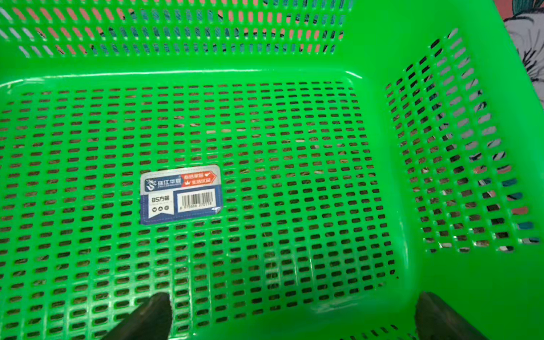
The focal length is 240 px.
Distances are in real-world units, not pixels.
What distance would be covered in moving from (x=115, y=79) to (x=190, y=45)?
7.7 centimetres

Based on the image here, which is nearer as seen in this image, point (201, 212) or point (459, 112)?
point (459, 112)

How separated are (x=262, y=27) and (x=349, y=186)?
0.158 metres

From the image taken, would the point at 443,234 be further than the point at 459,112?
Yes

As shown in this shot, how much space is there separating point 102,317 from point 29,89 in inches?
7.55

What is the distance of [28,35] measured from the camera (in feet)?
0.664

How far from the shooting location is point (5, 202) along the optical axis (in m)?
0.202

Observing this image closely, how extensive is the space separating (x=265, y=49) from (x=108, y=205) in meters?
0.187

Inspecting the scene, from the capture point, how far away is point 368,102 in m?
0.251

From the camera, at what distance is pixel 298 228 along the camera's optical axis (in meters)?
0.217

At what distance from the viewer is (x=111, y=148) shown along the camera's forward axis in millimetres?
221

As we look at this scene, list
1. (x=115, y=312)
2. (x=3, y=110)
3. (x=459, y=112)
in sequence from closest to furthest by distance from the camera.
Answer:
(x=459, y=112), (x=115, y=312), (x=3, y=110)

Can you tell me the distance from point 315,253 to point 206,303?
9.2 cm

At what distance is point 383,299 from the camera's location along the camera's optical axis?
20.2 centimetres

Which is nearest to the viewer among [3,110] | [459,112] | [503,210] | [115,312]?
[503,210]

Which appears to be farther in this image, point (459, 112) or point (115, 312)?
point (115, 312)

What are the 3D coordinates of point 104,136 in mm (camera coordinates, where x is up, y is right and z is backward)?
(27, -143, -222)

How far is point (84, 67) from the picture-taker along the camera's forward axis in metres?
0.231

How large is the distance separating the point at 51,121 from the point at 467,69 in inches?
12.87

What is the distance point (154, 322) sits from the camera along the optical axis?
0.087m

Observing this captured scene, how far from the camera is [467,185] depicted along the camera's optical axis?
161mm

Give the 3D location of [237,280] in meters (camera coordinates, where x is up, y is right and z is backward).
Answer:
(-0.082, -0.026, -0.198)

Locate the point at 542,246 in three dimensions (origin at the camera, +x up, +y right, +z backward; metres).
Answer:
(-0.038, 0.145, -0.120)
